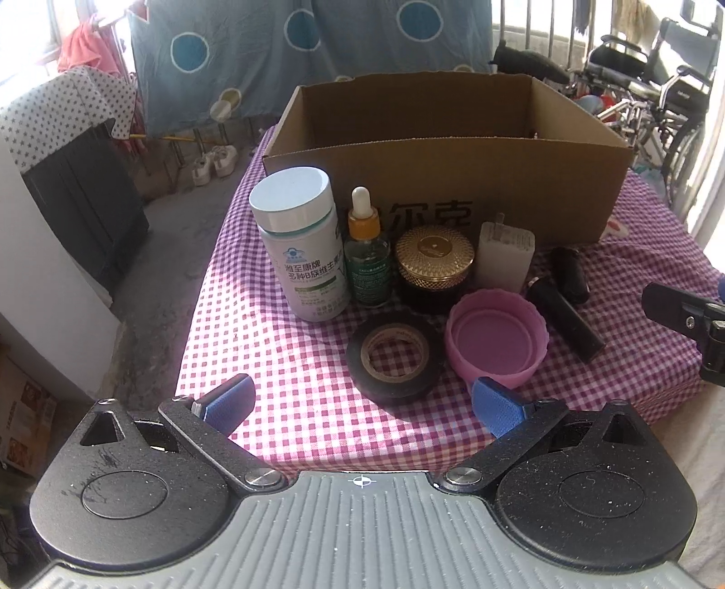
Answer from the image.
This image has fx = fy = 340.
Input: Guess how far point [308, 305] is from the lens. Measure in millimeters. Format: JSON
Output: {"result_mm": 236}
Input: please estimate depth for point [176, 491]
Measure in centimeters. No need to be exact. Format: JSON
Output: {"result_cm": 5}
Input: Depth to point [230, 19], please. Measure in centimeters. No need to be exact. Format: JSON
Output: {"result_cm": 101}
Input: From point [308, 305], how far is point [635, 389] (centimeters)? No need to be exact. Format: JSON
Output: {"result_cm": 25}
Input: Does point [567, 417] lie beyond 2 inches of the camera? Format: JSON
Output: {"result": true}
